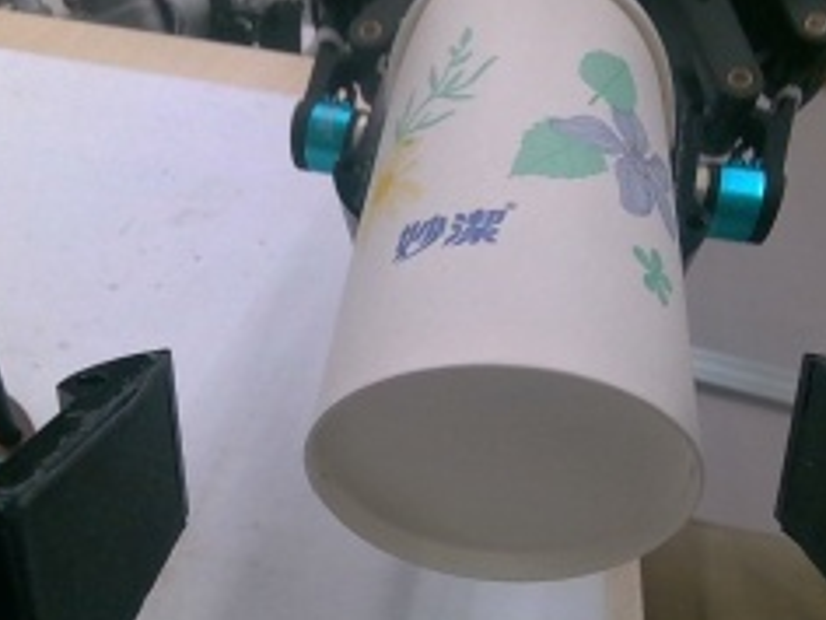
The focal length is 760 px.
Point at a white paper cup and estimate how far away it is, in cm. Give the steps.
Position in the image: (502, 457)
Edge pixels: (351, 271), (680, 271)
Span in pixels = 680 - 351 = 329 px
Real span ≈ 4.5 cm
Distance = focal length × real span / span in pixels = 760 × 4.5 / 329 = 10.4 cm
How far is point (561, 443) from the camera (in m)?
0.094
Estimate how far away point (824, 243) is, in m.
1.477
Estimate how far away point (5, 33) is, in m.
0.564
